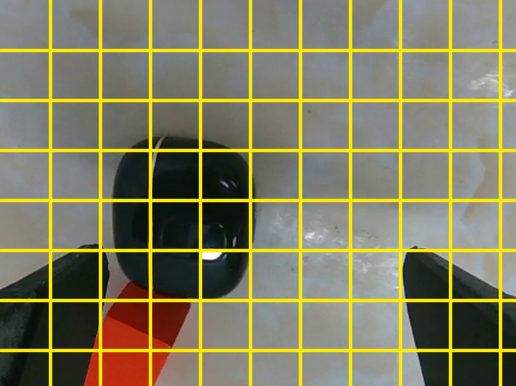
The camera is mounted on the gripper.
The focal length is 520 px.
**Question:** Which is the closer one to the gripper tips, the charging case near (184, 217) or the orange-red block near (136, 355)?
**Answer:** The charging case

